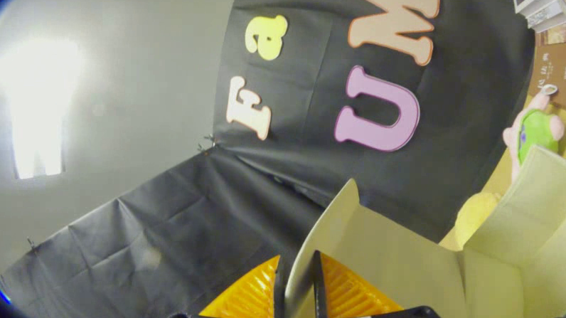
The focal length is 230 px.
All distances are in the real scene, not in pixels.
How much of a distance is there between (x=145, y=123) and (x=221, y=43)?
756mm

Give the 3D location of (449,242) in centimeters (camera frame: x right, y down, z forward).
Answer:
(55.5, 32.1, 59.3)

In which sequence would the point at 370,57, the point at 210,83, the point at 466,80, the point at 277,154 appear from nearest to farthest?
the point at 466,80 < the point at 370,57 < the point at 277,154 < the point at 210,83

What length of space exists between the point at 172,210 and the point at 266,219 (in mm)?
430

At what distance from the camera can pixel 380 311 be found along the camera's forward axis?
0.068m

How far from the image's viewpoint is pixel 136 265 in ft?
2.155

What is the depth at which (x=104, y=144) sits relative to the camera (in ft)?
3.810

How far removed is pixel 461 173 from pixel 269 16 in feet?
3.737

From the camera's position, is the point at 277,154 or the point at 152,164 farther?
the point at 152,164

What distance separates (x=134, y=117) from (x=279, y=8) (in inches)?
43.23

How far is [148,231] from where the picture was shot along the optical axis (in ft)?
2.702

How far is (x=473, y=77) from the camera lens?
1.770 ft

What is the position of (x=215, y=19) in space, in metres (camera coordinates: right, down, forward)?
(-0.448, -1.020, 1.195)

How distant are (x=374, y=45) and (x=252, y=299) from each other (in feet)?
2.953

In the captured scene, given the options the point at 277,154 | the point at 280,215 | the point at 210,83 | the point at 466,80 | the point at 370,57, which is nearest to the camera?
the point at 466,80

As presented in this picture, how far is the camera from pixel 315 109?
961mm

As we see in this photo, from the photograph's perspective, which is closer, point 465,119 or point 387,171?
point 465,119

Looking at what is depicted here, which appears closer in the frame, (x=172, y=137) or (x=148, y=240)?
(x=148, y=240)

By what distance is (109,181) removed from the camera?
1.269 metres

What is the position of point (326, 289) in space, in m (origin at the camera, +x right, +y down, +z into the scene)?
(0.019, 0.069, 0.090)

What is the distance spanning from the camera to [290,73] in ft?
3.191

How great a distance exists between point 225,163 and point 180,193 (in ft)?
1.077

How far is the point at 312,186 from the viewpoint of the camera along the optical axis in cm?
109.6
